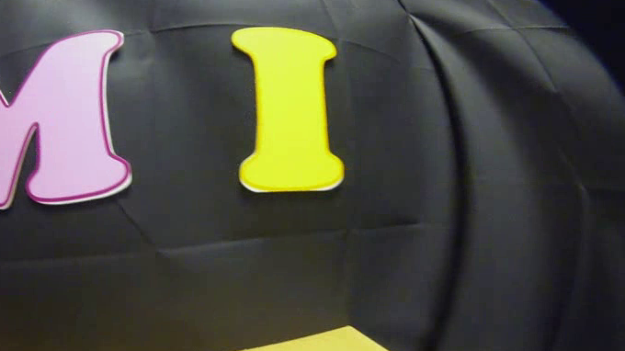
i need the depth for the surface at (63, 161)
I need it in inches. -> 11.5
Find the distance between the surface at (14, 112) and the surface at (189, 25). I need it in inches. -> 12.0
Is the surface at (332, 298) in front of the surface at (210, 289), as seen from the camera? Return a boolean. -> False
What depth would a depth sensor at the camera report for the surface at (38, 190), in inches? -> 10.6
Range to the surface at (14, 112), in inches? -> 10.1
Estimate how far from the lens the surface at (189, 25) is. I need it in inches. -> 15.6
